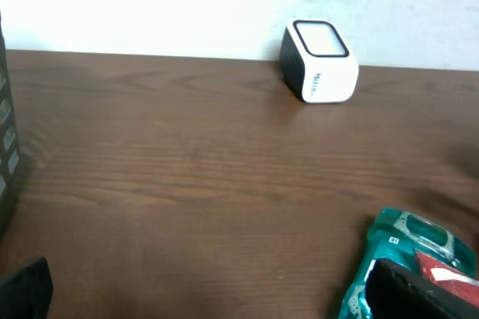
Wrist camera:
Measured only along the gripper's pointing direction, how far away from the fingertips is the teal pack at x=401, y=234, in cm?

13 centimeters in the pointing direction.

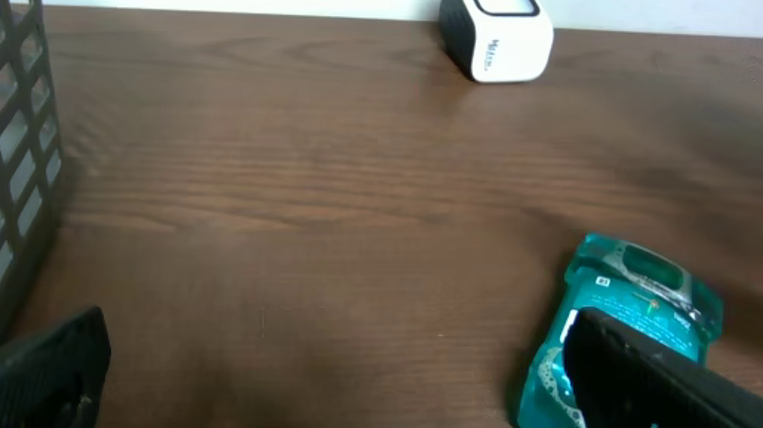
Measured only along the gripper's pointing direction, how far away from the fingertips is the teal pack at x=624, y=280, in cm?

13 centimeters in the pointing direction.

